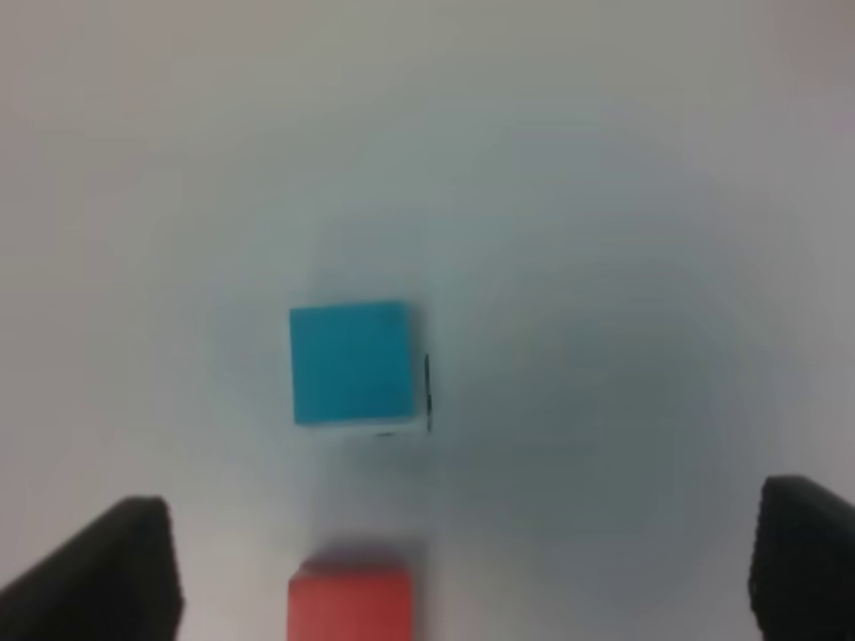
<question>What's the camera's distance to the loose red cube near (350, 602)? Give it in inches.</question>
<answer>Its depth is about 10.1 inches.</answer>
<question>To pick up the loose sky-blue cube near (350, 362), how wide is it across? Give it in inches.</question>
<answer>Approximately 1.6 inches.</answer>
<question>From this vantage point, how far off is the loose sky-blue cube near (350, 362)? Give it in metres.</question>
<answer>That's 0.271 metres.</answer>
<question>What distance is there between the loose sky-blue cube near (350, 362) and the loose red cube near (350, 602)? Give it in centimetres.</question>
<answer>Around 7.6 centimetres.</answer>
